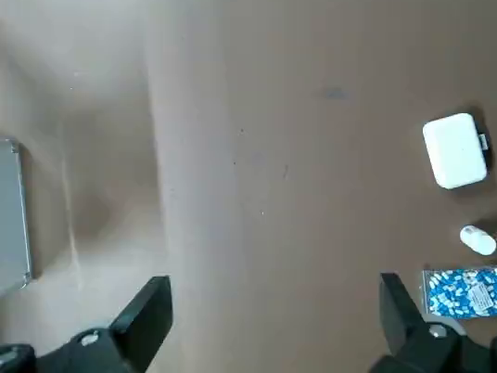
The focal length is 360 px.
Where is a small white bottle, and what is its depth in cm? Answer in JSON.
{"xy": [475, 237], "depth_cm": 54.3}
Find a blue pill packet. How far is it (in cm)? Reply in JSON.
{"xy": [468, 293], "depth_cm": 57.6}
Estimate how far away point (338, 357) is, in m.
0.597
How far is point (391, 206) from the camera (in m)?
0.588
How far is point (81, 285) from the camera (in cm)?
61.3
